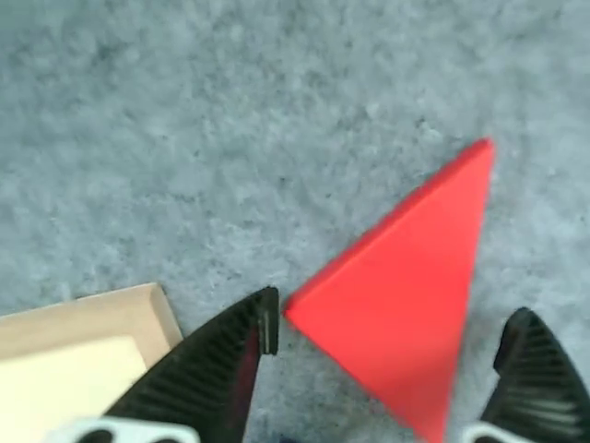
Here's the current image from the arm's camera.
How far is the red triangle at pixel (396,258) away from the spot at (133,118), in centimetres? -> 7.7 cm
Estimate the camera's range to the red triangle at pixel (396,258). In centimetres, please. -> 11.0 cm
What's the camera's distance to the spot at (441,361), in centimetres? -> 12.2 cm
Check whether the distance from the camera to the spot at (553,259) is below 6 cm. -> no
